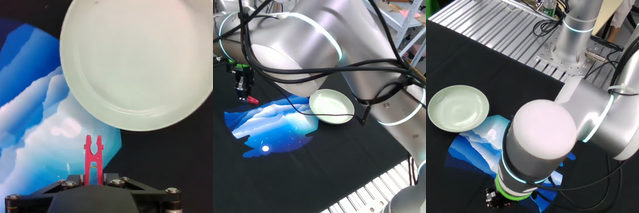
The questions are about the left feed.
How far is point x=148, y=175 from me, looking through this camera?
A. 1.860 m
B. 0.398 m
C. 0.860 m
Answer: B.
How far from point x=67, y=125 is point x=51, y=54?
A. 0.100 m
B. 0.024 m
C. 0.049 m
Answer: A.
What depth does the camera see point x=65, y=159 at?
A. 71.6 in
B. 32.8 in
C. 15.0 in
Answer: C.
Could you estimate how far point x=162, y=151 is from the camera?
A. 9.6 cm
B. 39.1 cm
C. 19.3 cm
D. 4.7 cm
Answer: B.
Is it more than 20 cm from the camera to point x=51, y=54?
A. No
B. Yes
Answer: B.
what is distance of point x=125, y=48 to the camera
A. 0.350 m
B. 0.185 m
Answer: A.
